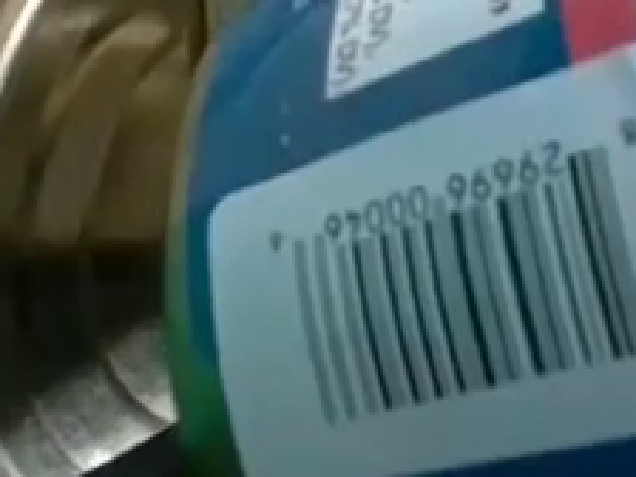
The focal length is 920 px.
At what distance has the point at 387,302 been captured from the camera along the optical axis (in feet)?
0.182

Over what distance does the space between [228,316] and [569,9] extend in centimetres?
2.9

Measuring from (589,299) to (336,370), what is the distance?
0.056 ft

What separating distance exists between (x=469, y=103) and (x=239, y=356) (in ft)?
0.072

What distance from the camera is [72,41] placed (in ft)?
0.276

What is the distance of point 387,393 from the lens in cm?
5.6

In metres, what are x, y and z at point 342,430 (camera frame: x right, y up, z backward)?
(0.002, -0.012, -0.059)

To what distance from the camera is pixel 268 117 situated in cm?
6.5

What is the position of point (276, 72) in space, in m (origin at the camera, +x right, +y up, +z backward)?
(-0.003, 0.012, -0.067)

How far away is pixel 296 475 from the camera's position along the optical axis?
0.200 ft

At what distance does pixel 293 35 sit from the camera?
6.7 centimetres

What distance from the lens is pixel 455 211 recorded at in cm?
5.3

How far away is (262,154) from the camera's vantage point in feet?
0.210

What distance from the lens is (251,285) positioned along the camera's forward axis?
0.203 feet

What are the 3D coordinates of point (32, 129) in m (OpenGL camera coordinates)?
(-0.023, 0.009, -0.085)
